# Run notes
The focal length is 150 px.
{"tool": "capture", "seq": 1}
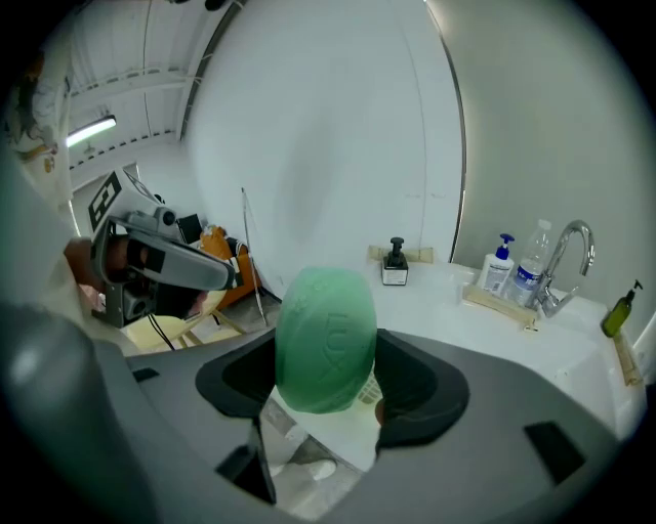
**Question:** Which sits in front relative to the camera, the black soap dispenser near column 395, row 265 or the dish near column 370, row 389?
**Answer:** dish

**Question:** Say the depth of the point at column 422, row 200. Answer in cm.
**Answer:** 37.9

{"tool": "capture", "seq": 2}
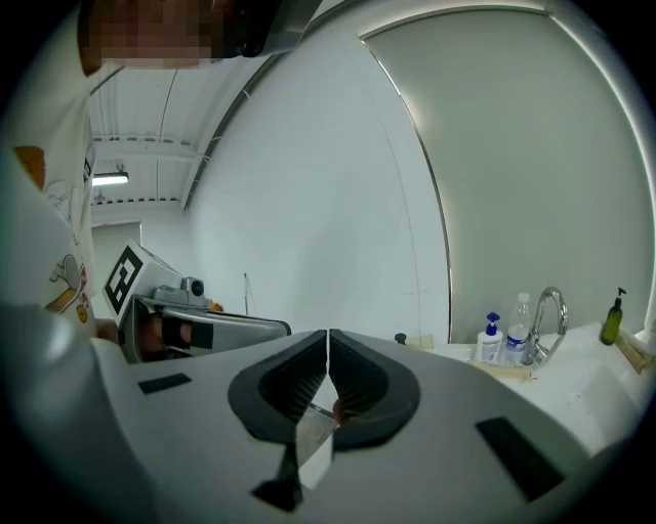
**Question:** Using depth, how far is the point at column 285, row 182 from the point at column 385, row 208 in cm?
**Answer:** 53.3

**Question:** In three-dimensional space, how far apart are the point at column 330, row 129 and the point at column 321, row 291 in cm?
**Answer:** 71.6

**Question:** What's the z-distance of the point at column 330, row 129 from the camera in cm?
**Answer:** 55.1

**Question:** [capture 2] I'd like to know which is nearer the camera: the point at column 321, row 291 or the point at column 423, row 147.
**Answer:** point at column 423, row 147

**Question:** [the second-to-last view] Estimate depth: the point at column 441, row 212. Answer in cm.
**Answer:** 35.9

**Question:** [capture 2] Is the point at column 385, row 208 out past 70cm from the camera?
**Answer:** no

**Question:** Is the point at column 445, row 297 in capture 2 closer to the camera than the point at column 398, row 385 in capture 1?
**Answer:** no

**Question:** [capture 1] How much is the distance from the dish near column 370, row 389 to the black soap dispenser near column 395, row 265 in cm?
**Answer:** 30.5

